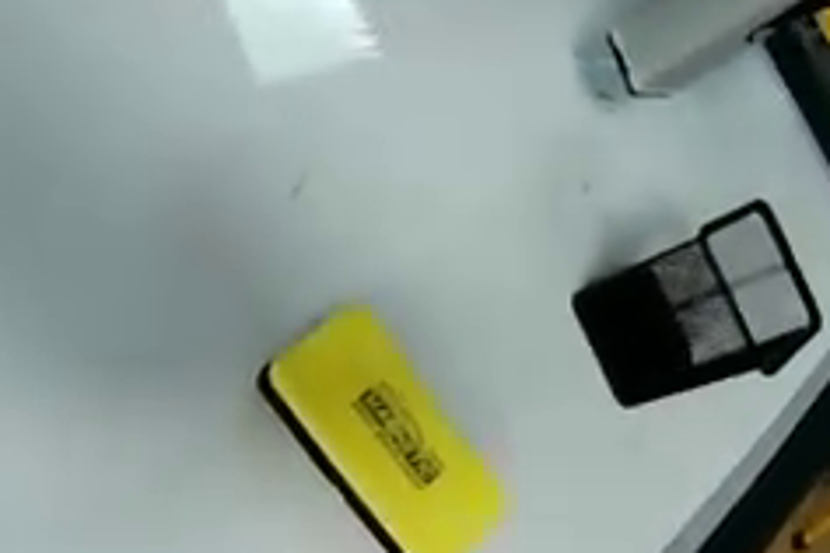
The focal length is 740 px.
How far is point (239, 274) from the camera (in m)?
0.29
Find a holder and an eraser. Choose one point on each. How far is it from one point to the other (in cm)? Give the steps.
Holder: pixel (702, 299), depth ≈ 35.0 cm
Eraser: pixel (383, 435), depth ≈ 28.7 cm
Gap across the image ≈ 15.2 cm
Depth gap = 35.0 − 28.7 = 6.3 cm
Distance = √(gap across the image² + depth gap²) = √(15.2² + 6.3²) = 16.5 cm
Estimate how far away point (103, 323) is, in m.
0.25
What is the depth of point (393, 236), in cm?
35.1
